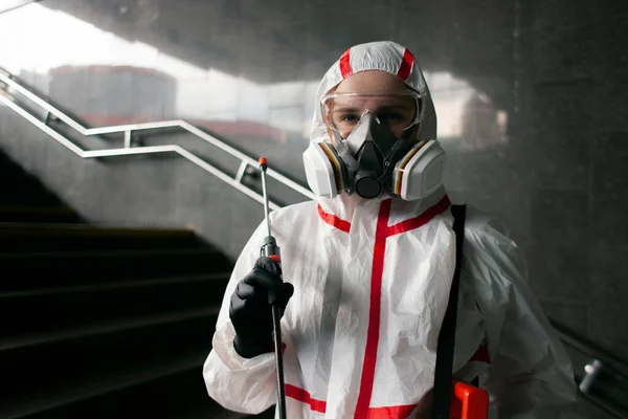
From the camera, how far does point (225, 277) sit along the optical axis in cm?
294

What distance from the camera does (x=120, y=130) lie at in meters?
3.43

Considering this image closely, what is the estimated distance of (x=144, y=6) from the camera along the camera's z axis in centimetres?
346

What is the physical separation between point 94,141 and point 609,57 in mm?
3283

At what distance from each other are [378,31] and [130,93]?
75.4 inches

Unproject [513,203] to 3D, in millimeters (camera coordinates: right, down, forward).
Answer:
(871, -25, 2188)

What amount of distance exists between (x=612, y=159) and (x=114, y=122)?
3.12 meters

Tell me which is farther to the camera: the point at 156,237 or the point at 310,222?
the point at 156,237

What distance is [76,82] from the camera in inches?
151

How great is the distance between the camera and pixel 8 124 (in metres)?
4.14

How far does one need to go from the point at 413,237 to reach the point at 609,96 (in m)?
1.58

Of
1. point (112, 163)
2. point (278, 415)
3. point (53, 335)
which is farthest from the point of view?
point (112, 163)

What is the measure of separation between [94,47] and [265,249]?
3.49 metres

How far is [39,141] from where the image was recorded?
399cm

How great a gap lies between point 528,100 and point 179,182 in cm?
215

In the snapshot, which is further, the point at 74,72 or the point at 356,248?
the point at 74,72

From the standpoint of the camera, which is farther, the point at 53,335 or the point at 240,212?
the point at 240,212

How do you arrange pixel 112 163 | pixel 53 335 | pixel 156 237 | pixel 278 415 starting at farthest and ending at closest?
pixel 112 163 → pixel 156 237 → pixel 53 335 → pixel 278 415

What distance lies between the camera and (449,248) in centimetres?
88

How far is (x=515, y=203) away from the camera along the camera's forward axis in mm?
2182

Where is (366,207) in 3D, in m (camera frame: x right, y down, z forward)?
(0.10, 0.00, 0.96)

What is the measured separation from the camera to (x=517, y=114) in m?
2.19

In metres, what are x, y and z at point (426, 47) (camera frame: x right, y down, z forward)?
(0.54, -0.77, 2.39)
